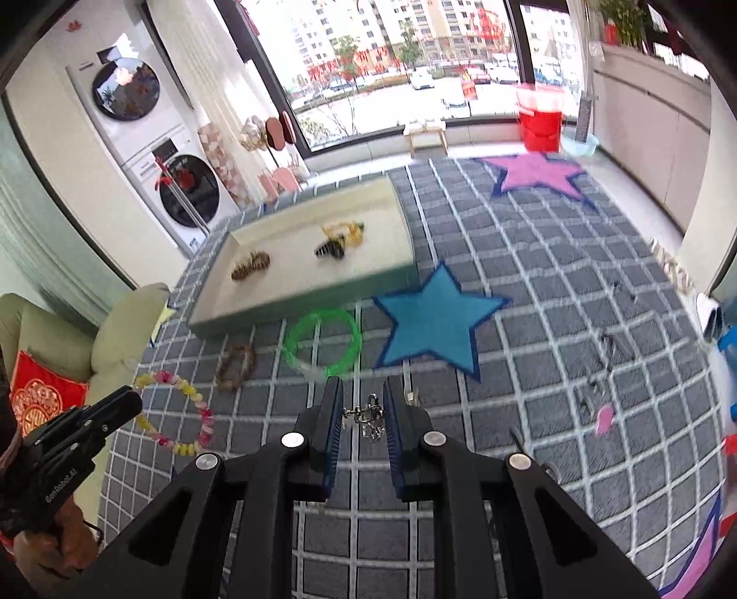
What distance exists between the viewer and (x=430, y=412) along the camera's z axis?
20.1 cm

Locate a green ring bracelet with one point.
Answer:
(323,343)

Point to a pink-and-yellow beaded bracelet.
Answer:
(173, 413)

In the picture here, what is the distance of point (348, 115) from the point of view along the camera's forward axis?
1673mm

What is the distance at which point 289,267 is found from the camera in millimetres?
359

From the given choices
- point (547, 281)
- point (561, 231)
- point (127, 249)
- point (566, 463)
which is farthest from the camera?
point (127, 249)

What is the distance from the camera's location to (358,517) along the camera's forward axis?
0.166 m

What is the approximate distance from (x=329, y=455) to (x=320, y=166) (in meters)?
2.230

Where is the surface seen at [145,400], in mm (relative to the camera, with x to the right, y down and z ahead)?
(-308, 123, 307)

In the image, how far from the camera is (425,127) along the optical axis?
57.77 inches

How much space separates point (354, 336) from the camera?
0.855ft

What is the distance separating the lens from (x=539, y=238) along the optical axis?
0.864 ft

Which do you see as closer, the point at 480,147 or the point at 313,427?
the point at 313,427

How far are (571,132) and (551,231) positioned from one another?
1.917m

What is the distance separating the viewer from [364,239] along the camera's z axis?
34.8 centimetres

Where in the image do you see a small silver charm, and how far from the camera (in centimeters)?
(370, 417), 12.6 centimeters

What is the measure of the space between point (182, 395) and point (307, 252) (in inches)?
9.75

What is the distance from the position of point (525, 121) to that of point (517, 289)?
1.775 meters

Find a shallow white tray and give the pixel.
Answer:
(217, 314)

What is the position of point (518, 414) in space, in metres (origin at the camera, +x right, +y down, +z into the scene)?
(0.116, 0.073, 0.175)

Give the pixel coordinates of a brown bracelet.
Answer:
(236, 367)

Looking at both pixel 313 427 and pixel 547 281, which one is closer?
pixel 313 427
